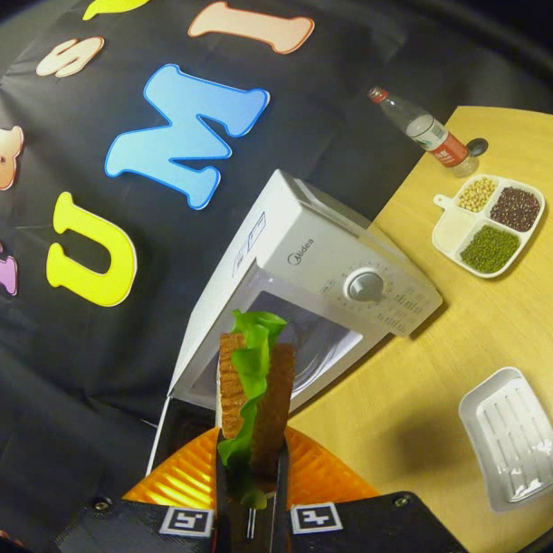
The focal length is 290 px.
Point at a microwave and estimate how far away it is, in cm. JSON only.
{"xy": [314, 268], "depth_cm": 29.1}
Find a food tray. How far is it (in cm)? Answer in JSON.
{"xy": [447, 203], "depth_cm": 35.9}
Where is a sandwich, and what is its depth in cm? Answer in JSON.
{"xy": [254, 367], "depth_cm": 11.9}
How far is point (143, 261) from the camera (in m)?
0.70
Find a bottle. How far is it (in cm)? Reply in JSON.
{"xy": [411, 119], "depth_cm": 29.7}
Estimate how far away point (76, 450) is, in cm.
81.8
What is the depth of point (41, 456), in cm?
81.2
